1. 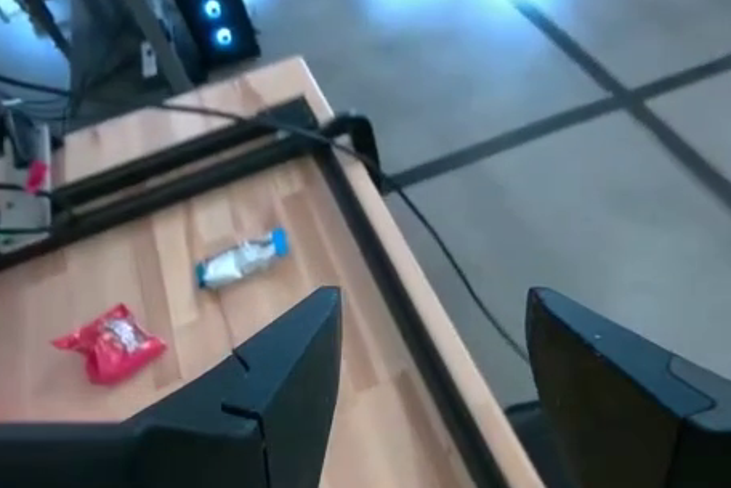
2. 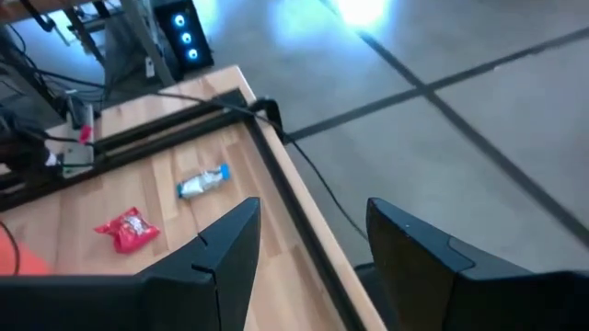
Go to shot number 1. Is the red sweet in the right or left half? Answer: left
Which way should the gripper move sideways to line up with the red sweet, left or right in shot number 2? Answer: left
